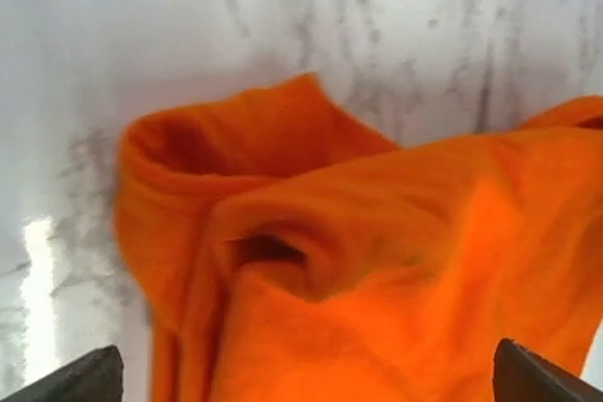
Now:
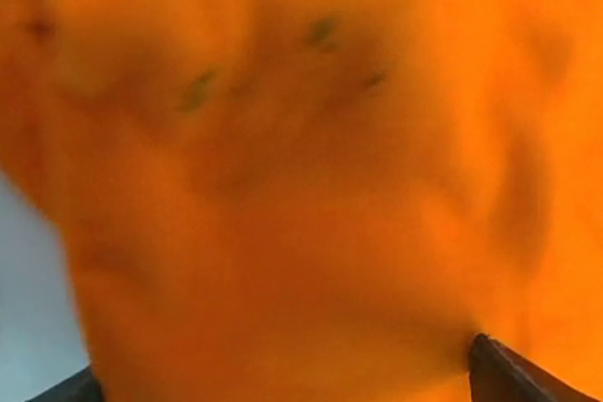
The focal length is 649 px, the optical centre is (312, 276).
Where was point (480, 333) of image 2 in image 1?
moved
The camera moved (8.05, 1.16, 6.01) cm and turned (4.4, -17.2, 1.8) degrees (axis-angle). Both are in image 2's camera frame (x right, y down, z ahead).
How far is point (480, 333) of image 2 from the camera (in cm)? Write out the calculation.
Match in image 1: it moved, so can't triangulate
Estimated depth ~ 14.9 cm
